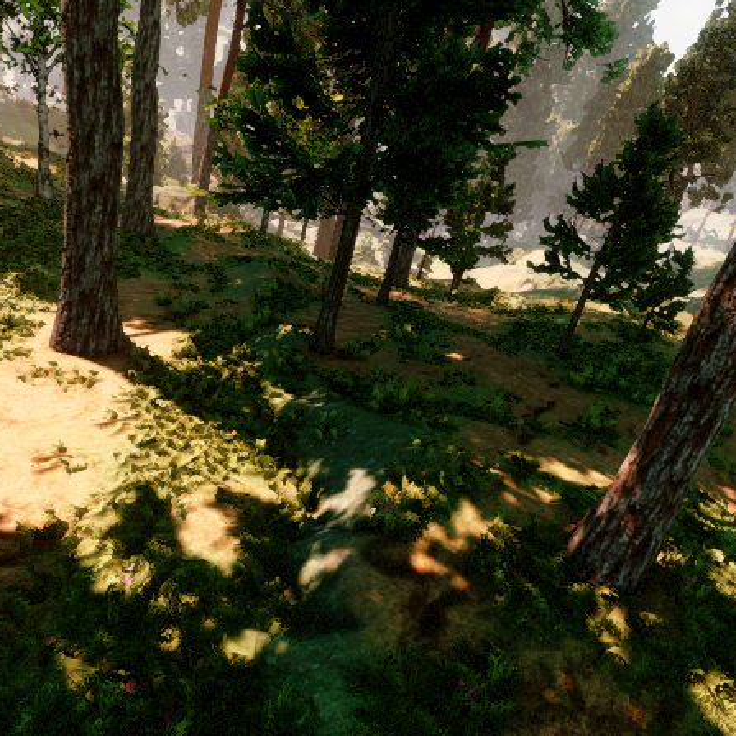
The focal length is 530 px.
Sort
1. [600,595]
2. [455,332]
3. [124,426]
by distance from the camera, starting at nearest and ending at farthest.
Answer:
[600,595], [124,426], [455,332]

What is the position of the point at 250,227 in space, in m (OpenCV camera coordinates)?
(-5.93, -7.04, 26.26)

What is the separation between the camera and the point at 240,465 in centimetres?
800

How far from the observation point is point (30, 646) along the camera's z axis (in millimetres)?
4648

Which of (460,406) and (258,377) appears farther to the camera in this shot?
(258,377)

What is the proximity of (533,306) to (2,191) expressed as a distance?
2399cm

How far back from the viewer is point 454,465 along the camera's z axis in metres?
7.26

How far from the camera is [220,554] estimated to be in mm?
6292

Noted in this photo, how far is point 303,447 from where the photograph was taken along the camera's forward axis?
28.9 ft

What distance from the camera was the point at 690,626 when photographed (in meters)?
5.46

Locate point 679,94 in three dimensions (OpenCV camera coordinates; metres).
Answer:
(26.19, -23.06, 44.97)

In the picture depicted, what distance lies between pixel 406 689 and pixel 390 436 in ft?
12.9

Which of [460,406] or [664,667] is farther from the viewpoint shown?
[460,406]

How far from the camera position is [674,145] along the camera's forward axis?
12.4 meters

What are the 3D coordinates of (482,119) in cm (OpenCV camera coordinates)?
(201, -440, 935)

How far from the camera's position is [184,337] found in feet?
39.4

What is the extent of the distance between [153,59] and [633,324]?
21515 millimetres

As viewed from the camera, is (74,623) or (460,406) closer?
(74,623)

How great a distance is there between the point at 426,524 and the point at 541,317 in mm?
17439

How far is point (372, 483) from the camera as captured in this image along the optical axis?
23.6 feet

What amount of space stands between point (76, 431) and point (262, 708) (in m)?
5.28

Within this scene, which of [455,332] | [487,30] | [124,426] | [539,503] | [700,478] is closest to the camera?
[539,503]

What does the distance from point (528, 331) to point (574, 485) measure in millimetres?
12355
